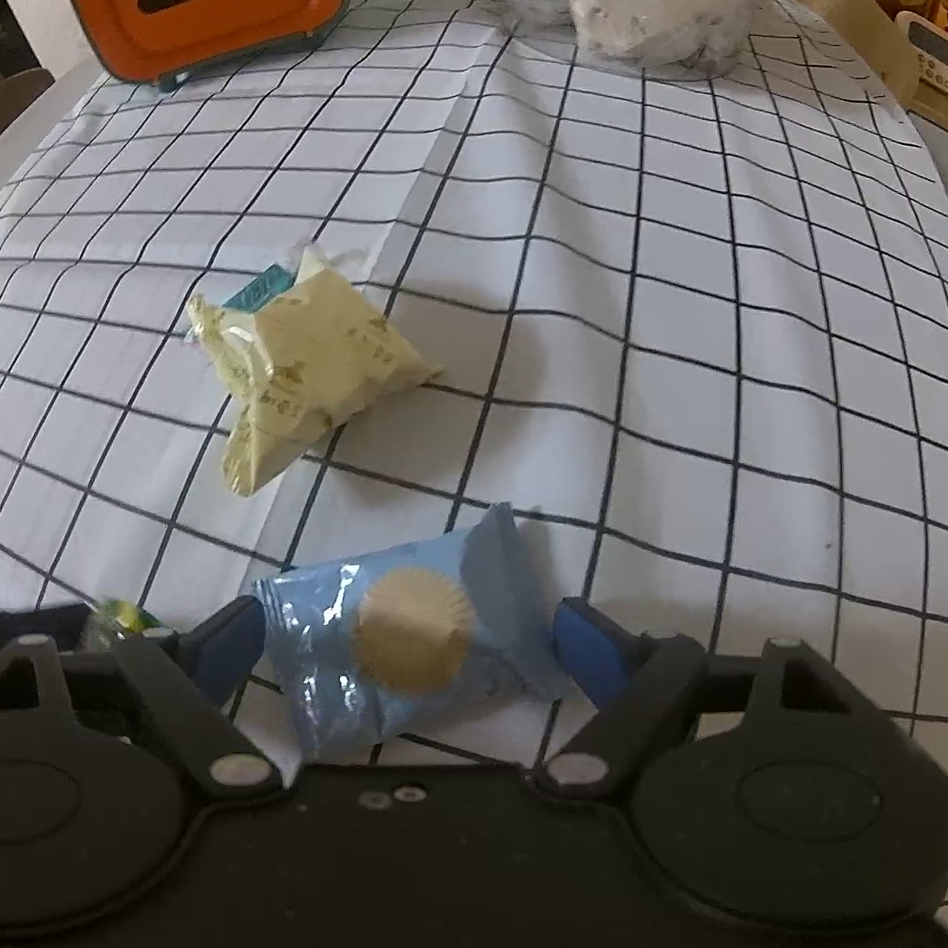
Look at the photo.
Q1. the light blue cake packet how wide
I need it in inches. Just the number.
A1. 2.1

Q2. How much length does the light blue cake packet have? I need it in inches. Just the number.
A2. 3.2

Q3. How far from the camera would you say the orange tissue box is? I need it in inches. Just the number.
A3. 10.7

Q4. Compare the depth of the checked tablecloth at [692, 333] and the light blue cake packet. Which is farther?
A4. checked tablecloth

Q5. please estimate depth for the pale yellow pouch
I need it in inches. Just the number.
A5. 6.4

